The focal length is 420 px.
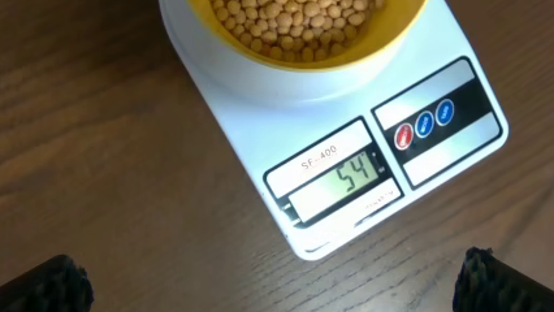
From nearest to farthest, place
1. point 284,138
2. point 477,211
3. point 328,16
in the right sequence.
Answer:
point 328,16 → point 284,138 → point 477,211

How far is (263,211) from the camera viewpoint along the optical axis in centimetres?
26.3

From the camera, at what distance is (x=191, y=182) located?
0.26 m

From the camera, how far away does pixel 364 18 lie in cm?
21.5

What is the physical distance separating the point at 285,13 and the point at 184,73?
83 millimetres

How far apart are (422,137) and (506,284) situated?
170 millimetres

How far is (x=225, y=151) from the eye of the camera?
0.855ft

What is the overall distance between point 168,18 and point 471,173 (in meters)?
0.21

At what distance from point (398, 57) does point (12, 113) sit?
0.23 metres

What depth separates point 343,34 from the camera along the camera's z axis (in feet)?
0.70

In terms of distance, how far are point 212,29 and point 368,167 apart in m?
0.12

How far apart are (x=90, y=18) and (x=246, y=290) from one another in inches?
7.57

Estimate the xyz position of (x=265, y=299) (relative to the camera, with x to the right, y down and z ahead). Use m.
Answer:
(-0.007, 0.088, 0.264)

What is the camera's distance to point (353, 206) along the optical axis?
0.25 metres

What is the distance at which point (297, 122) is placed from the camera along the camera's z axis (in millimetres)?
239

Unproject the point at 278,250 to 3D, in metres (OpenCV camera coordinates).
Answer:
(0.001, 0.058, 0.264)

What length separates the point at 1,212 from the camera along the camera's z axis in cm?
25.2

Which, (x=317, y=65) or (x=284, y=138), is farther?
(x=284, y=138)

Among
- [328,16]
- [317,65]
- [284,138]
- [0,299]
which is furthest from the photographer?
[284,138]

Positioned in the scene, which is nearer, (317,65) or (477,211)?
(317,65)

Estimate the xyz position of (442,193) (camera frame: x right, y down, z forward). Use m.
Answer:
(0.106, 0.023, 0.271)

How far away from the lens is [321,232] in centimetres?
24.8
